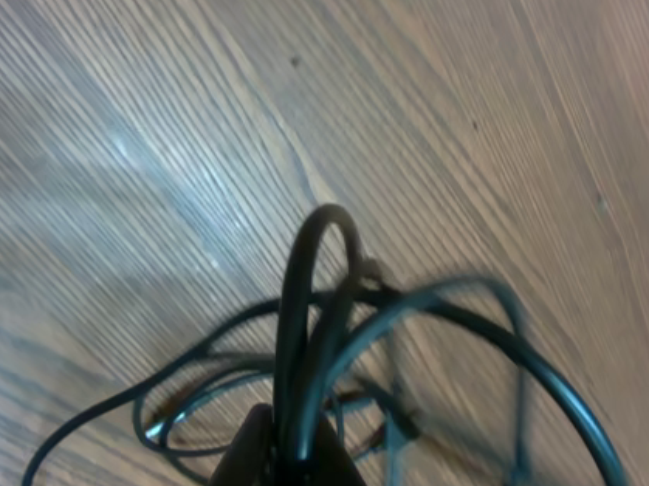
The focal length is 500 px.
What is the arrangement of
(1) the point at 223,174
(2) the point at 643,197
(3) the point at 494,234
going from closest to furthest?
(1) the point at 223,174, (3) the point at 494,234, (2) the point at 643,197

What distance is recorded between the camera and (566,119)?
42.1 centimetres

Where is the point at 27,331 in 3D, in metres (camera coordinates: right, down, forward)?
(-0.143, 0.043, 0.231)

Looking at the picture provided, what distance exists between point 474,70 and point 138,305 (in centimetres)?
27.5

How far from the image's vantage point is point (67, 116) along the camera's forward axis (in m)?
0.232

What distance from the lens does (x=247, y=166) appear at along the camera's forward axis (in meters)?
0.281

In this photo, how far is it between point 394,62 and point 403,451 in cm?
27.1

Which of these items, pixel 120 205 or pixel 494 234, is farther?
pixel 494 234

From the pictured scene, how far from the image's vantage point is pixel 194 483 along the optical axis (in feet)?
0.934

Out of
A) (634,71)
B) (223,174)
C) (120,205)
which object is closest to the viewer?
(120,205)

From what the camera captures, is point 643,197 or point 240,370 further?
point 643,197

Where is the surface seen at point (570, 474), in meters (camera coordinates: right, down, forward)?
(0.234, 0.221, 0.484)

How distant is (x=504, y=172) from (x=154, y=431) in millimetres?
303

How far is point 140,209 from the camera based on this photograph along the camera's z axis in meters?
0.254

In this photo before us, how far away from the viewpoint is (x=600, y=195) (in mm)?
457

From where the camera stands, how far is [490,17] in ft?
1.198

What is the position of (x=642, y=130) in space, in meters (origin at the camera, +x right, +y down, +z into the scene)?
(0.291, -0.103, 0.479)

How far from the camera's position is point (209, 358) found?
0.925ft

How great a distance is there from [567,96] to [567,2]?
7.1 centimetres

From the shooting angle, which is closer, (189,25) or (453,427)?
(189,25)

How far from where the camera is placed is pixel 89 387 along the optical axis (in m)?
0.249

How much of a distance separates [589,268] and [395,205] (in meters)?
0.230
